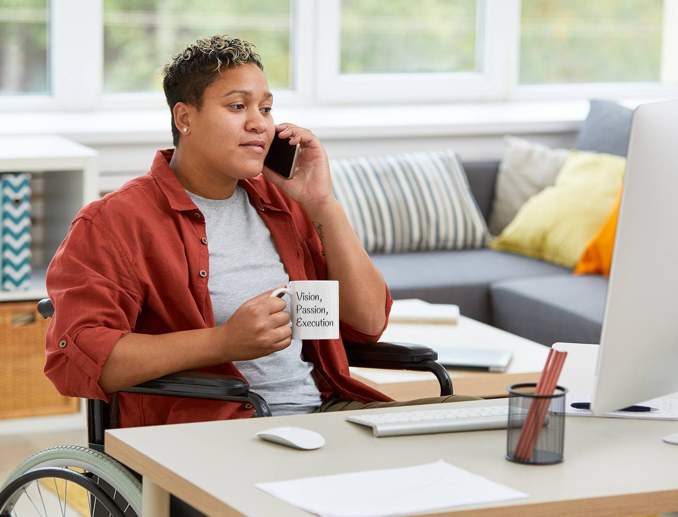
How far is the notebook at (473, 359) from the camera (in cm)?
387.0
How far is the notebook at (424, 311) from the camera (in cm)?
466.6
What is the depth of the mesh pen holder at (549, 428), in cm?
189.7
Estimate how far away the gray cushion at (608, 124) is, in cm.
684.2
